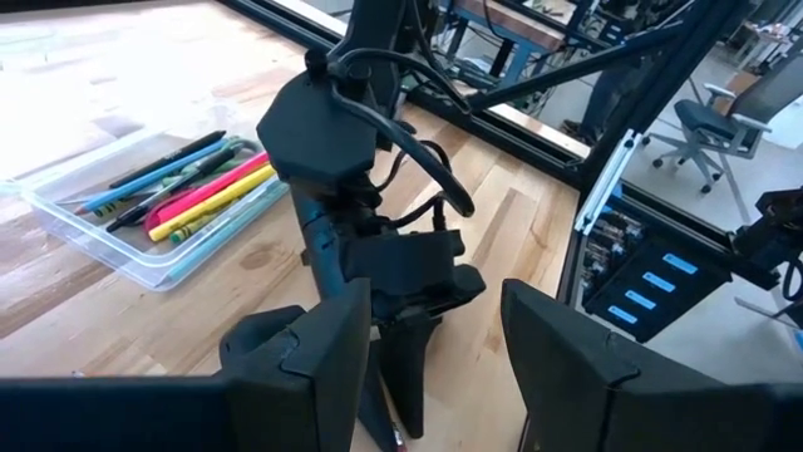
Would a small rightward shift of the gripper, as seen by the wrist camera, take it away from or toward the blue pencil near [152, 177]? away from
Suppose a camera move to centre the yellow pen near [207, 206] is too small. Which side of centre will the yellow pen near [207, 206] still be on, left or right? left
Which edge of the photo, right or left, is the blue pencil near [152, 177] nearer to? left
